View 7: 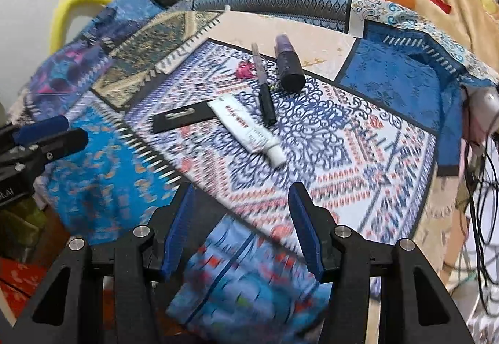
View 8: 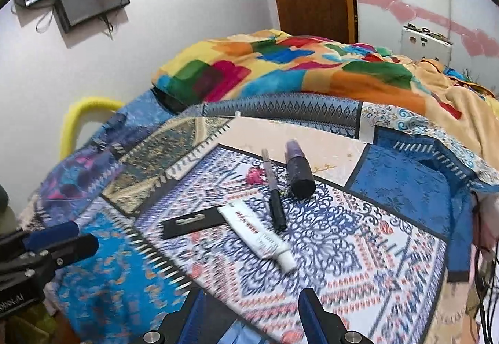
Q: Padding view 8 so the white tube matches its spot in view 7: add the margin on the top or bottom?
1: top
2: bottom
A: 2
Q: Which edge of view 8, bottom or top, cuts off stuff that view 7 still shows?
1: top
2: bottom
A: 2
